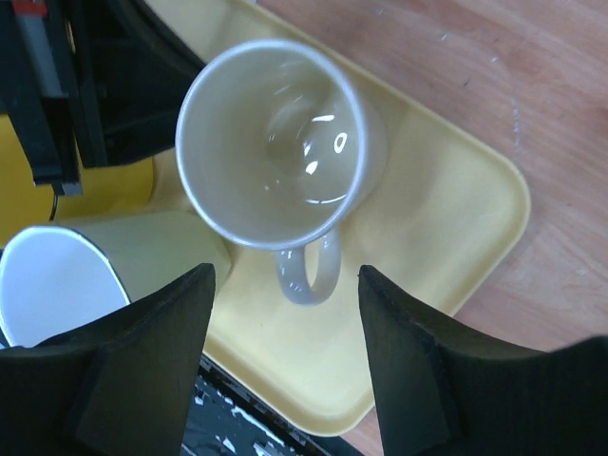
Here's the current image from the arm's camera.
1. Give the depth of pixel (468, 50) relative to the camera. Measure in millimeters. Roughly is fine. Answer in JSON.
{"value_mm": 200}
2. Depth of pixel (207, 149) from the viewer (millimeters)? Roughly is fine. Answer in JSON.
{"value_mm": 170}
3. Range to pixel (213, 282) (millimeters)? Roughly is fine. Answer in JSON.
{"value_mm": 149}
4. How much farther away does pixel (408, 224) sit than pixel (245, 85) (millimeters)? Roughly is fine. Answer in JSON.
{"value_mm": 54}
5. pixel (161, 30) or pixel (332, 410) nearer to camera
Answer in JSON.
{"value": "pixel (161, 30)"}
6. How long would a straight line from pixel (408, 224) to pixel (468, 50) be (millimeters)? Roughly is fine. Answer in JSON.
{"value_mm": 102}
7. Based on this photo, what's the distance between pixel (213, 282) and pixel (207, 149) (millimeters)? Roughly is fine. Answer in JSON.
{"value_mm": 62}
